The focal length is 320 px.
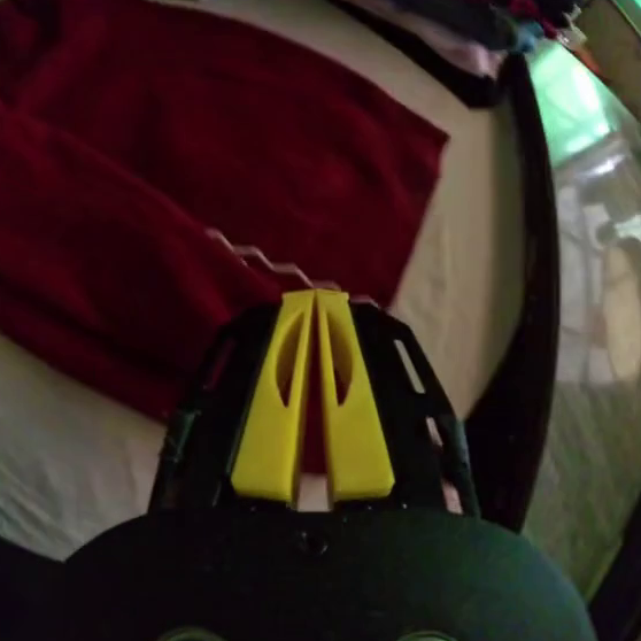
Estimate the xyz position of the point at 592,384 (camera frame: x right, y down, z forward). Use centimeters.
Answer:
(31.8, 7.9, 30.0)

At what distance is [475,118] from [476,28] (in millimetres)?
135

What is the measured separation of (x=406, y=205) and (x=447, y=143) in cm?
12.3

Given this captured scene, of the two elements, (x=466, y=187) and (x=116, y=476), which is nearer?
(x=116, y=476)

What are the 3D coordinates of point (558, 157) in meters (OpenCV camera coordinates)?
(0.325, -0.212, 0.335)

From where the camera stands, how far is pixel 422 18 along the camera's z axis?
31.7 centimetres

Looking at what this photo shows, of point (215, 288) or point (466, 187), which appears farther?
point (466, 187)

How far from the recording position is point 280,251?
26.3 cm

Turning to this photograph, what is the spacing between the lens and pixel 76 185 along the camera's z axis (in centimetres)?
21.2

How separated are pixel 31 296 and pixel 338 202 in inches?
10.87

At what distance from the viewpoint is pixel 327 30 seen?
0.33 metres

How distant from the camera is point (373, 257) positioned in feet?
0.94

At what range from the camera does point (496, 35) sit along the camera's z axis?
296mm

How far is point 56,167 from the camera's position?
0.21m

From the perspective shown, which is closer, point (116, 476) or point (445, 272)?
point (116, 476)

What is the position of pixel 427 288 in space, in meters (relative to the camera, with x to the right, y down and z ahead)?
(0.106, -0.030, 0.309)

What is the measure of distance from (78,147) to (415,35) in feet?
1.45

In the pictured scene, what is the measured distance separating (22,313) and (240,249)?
0.19m

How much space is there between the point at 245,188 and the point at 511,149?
0.39m

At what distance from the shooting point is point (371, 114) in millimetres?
307

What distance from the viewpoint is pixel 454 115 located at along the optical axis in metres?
0.36
